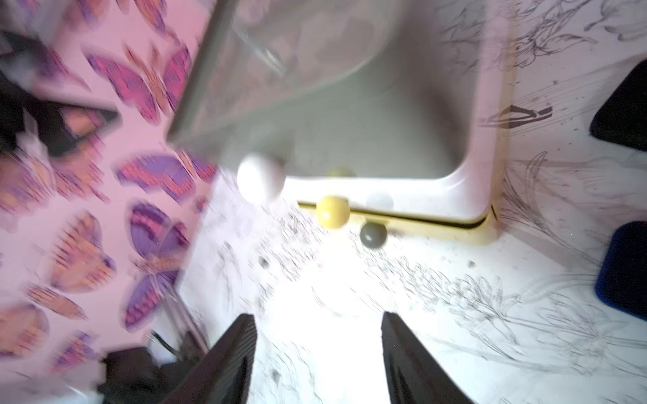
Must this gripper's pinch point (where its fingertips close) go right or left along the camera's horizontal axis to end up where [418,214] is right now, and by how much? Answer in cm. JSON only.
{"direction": "right", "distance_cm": 7.5}

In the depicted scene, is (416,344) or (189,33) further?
(189,33)

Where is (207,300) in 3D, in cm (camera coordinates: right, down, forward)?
(-24.2, 20.8, 49.7)

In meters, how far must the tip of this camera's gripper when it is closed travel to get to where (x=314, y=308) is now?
0.23

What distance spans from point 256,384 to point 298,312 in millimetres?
124

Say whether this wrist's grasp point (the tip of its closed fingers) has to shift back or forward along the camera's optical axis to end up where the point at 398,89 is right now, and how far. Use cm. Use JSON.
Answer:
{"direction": "back", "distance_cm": 3.2}

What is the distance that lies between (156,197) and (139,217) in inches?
2.44

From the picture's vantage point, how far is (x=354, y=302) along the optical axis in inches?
10.71

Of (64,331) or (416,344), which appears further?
(64,331)

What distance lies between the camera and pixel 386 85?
62 mm

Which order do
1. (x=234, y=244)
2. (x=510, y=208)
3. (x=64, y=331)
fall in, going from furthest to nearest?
(x=64, y=331) → (x=234, y=244) → (x=510, y=208)

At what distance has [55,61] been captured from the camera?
464 mm

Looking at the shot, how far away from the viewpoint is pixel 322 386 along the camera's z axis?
0.881 ft

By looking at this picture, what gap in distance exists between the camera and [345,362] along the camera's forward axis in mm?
258

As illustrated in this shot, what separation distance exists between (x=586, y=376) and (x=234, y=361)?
0.23 meters

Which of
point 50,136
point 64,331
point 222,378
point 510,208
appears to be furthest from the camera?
point 64,331

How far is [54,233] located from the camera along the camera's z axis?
49.8 cm

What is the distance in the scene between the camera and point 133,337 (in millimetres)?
637

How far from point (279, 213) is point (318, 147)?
0.32 m

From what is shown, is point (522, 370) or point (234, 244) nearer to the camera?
point (522, 370)

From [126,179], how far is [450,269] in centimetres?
71.0

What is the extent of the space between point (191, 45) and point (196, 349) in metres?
0.70

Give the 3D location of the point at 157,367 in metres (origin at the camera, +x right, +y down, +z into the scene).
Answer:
(-0.276, 0.272, 0.390)

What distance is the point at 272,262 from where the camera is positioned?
38.9cm

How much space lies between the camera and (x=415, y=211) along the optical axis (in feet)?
0.54

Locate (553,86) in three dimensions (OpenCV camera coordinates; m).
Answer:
(0.213, -0.094, 0.205)

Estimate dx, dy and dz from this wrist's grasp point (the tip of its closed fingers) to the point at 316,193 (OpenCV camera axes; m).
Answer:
(-0.002, -0.054, 0.099)
